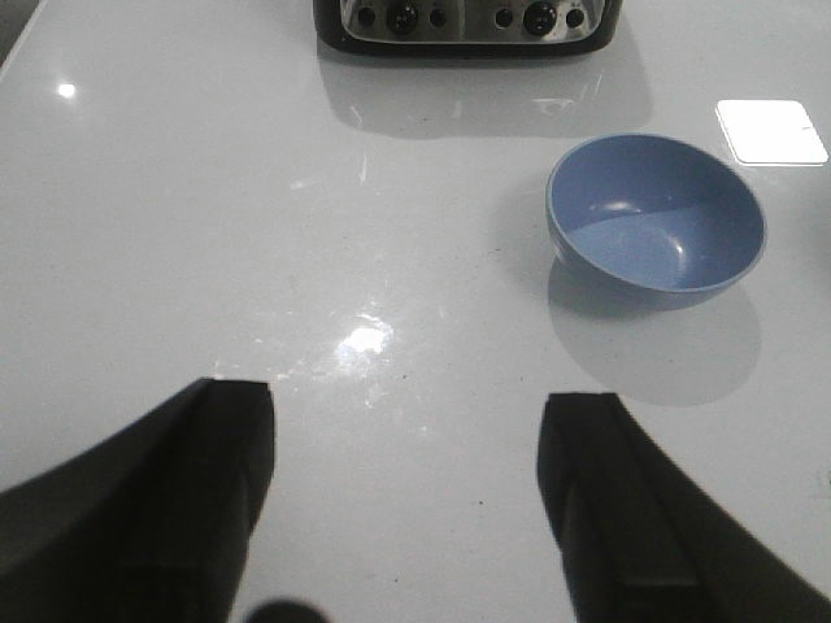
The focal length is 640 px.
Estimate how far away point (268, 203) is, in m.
0.476
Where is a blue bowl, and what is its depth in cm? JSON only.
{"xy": [653, 223], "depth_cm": 45.9}
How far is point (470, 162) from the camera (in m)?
0.505
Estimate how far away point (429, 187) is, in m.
0.488
